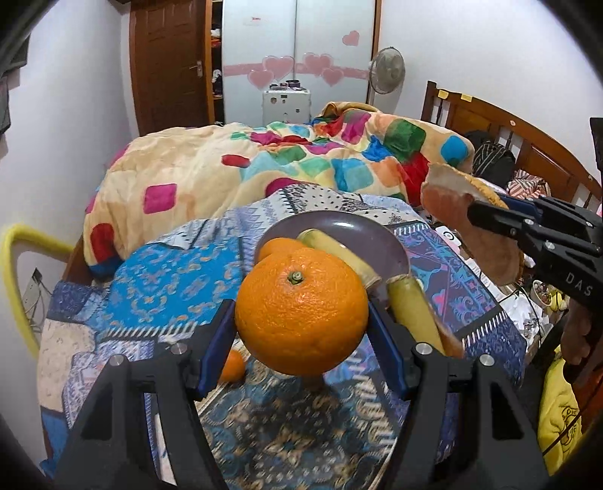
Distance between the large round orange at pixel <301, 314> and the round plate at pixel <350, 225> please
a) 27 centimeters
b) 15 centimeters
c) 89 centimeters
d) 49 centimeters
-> a)
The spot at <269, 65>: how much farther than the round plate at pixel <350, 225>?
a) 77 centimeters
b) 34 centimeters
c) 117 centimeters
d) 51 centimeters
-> c)
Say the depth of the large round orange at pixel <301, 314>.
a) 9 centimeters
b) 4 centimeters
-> a)
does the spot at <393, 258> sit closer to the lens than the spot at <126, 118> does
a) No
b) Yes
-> b)
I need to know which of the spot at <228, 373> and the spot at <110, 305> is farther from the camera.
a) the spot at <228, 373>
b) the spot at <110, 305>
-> b)
